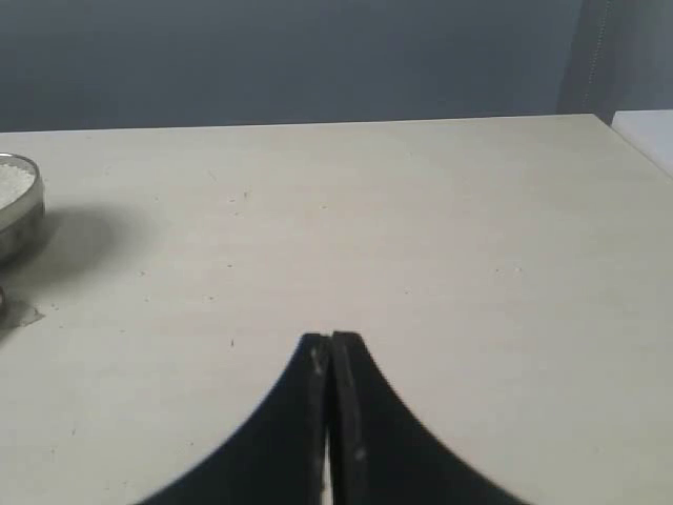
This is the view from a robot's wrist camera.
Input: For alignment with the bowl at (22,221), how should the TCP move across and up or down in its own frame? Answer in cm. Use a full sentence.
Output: It's 24.1 cm left and 6.4 cm down in the gripper's frame.
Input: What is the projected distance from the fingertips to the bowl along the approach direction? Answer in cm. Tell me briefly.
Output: About 28.8 cm, forward only.
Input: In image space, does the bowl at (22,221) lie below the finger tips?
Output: No.
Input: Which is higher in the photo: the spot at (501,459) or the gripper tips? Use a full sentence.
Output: The gripper tips are higher in the photo.
